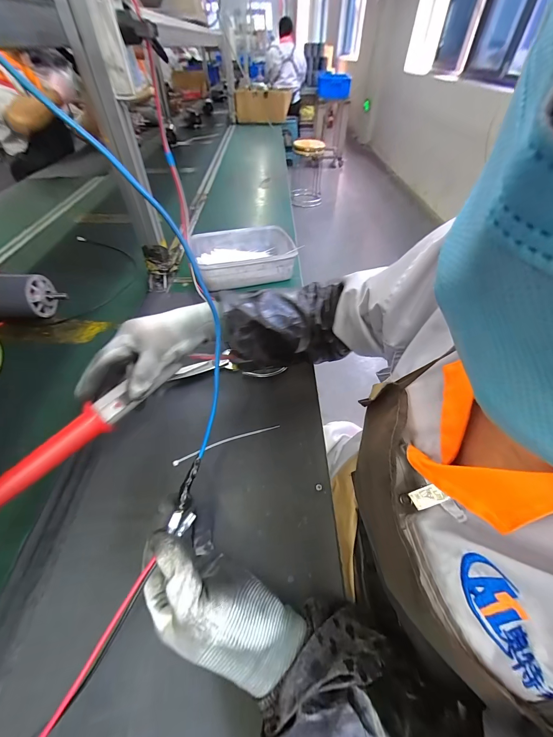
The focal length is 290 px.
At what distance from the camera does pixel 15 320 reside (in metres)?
0.575

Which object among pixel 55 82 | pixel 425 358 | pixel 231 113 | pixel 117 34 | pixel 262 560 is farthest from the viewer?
pixel 231 113

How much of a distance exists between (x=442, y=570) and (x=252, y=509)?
0.220 m

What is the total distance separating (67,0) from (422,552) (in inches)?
27.68

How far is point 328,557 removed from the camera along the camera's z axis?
1.014 ft

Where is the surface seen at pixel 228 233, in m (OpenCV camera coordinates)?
(-0.115, -0.323, 0.693)

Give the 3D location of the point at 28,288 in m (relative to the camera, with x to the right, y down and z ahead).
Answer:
(-0.463, -0.150, 0.542)

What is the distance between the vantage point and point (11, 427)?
45.1 cm

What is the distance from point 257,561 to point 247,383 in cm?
23.5

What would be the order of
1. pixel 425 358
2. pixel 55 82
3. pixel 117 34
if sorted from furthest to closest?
pixel 55 82 > pixel 117 34 > pixel 425 358

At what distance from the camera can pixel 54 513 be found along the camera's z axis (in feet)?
1.088

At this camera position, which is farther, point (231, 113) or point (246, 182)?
point (231, 113)

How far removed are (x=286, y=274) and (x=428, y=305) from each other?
1.405 ft

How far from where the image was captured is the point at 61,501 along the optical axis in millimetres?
340

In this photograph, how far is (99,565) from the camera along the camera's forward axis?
303 millimetres

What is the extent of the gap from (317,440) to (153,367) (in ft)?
0.768

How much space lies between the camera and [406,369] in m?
0.267

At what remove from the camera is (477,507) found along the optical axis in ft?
0.547

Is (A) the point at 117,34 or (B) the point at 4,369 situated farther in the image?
(B) the point at 4,369

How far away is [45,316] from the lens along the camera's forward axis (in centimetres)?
57.3

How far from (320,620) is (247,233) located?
715 mm

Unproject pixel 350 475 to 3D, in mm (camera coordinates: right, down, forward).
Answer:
(100, 145, 393)
